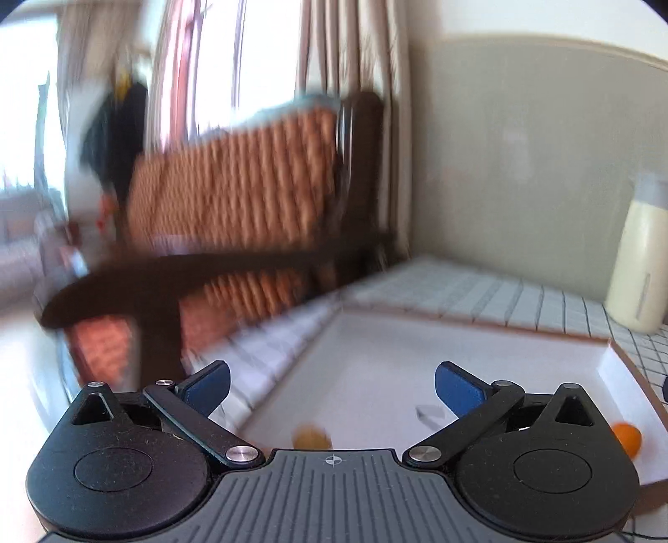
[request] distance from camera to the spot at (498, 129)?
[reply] 54.1 cm
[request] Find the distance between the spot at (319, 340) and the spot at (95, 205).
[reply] 250.3 cm
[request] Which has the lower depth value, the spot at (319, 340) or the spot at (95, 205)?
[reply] the spot at (319, 340)
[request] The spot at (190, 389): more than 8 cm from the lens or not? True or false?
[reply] true
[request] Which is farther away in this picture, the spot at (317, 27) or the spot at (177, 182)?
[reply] the spot at (177, 182)
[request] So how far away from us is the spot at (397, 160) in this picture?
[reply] 66.8 cm
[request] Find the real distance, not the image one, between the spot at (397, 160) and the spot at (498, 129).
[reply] 24.8 cm
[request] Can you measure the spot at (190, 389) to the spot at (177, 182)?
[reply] 125.3 cm
